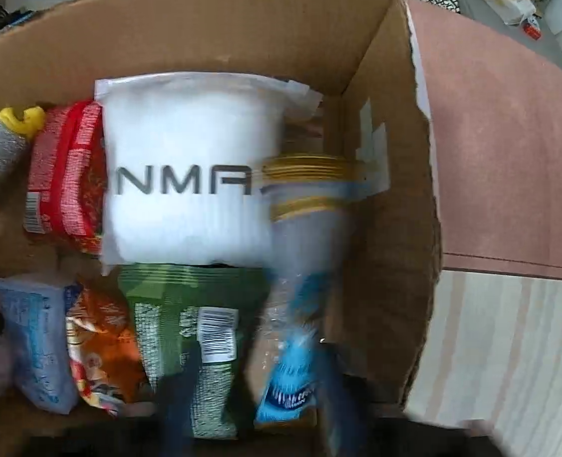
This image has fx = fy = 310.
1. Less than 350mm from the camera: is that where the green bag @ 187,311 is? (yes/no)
Yes
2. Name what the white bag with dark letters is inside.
A cardboard box
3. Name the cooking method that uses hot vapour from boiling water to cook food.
Steaming
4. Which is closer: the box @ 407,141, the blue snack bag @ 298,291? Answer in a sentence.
It looks like the box is nearer.
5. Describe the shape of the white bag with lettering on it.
Roughly square and puffy
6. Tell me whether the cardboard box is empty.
No, it has several packets in it.
